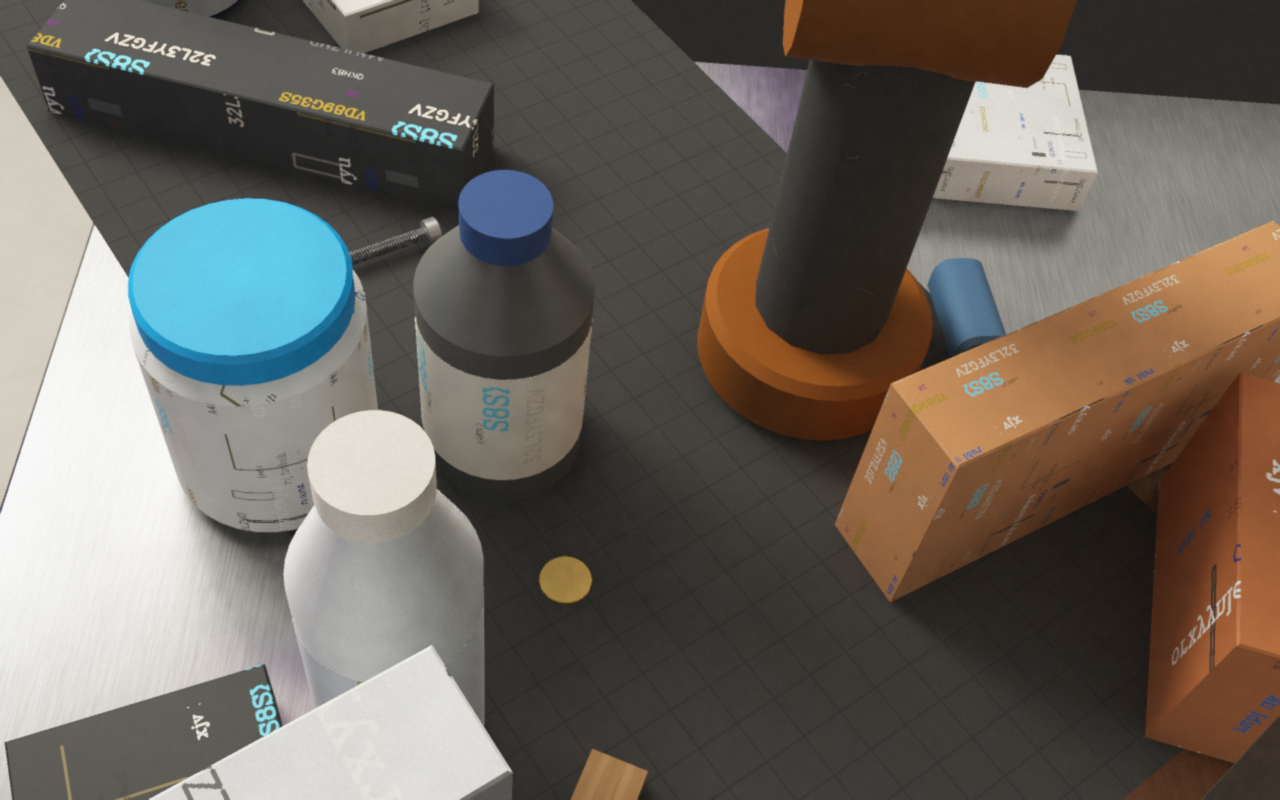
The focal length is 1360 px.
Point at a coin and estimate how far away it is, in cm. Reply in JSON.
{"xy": [565, 580], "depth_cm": 50.0}
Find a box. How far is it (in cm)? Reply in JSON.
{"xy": [266, 97], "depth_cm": 58.2}
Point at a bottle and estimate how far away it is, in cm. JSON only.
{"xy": [503, 341], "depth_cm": 44.6}
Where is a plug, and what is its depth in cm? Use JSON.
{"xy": [964, 305], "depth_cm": 57.0}
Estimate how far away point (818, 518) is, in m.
0.528
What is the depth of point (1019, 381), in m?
0.457
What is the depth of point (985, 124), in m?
0.632
